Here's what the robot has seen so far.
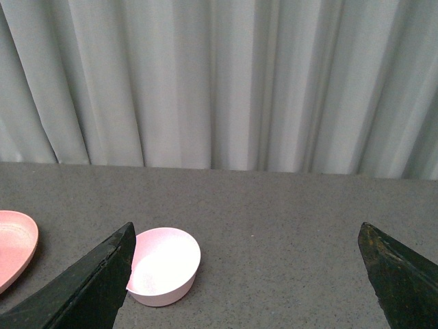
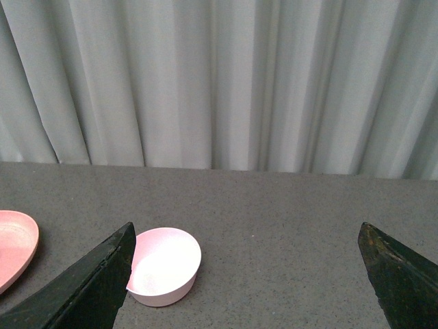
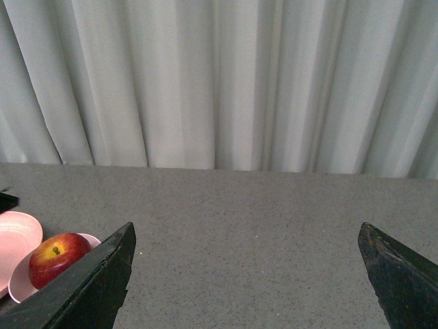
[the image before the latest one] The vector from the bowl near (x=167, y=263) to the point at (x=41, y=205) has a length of 33.2 centimeters.
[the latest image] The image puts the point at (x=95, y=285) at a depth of 7.3 centimeters.
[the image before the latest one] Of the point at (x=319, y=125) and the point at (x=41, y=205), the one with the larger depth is the point at (x=319, y=125).
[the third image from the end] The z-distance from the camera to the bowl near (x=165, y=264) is 44.2 centimeters.
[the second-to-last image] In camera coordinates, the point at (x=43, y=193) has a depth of 61.1 centimeters.
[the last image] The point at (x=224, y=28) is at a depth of 55.5 centimeters.
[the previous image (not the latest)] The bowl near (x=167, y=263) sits 44.5 centimeters from the camera.
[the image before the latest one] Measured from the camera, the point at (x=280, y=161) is 71.6 centimeters away.
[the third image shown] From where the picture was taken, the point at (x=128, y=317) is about 36.5 centimeters away.
